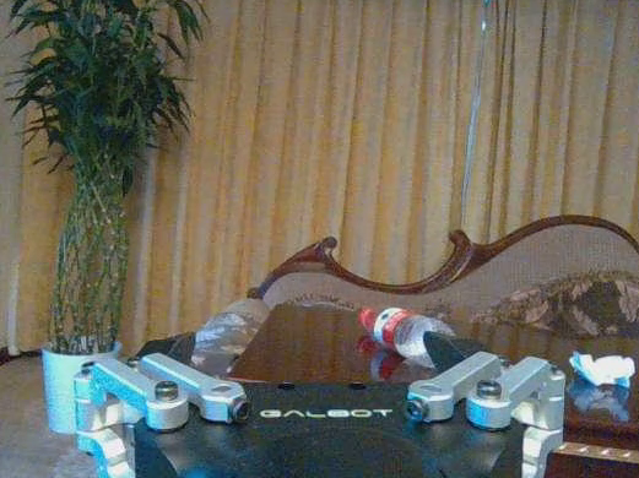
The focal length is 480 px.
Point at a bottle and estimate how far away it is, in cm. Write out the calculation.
Location: (397, 327)
Edge pixels: (397, 350), (411, 311)
Size in the image = √((411 - 397)² + (350 - 311)²) = 41 px
True size ≈ 5.9 cm
Depth = focal length · true size / size in the image = 480 · 5.9 / 41 = 69.1 cm
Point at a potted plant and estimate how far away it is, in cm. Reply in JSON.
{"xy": [103, 91], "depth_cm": 194.1}
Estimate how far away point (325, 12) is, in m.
2.60
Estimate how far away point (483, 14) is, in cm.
253.5
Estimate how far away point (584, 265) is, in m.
1.94
